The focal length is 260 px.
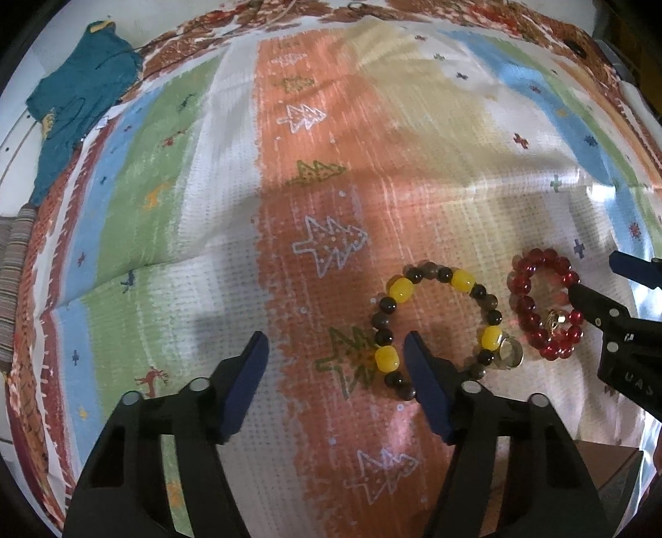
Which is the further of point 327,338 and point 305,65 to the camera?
point 305,65

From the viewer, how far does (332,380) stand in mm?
126

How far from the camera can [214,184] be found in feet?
0.580

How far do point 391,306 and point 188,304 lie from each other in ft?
0.396

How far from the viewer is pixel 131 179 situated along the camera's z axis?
19.6cm

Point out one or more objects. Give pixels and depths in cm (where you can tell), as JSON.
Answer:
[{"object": "striped fabric", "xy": [13, 265]}, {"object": "striped cloth", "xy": [323, 145], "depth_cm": 18.2}, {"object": "red bead bracelet", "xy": [524, 304]}, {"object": "teal garment", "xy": [79, 104]}]

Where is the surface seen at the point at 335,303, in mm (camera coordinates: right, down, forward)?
(0, 17, 141)

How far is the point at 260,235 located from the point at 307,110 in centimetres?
13.6

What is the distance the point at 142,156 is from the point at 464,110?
344 mm

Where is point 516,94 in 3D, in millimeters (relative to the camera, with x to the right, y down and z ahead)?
(218, -216, 191)

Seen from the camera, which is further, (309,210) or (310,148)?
(310,148)

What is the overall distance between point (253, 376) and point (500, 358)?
13.3 cm

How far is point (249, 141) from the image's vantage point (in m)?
0.189

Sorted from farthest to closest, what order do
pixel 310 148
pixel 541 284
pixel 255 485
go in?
pixel 310 148, pixel 541 284, pixel 255 485

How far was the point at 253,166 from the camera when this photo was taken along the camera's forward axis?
7.09 inches

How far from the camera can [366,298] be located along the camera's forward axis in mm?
141

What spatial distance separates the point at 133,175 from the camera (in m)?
0.198

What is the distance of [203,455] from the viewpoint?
4.4 centimetres
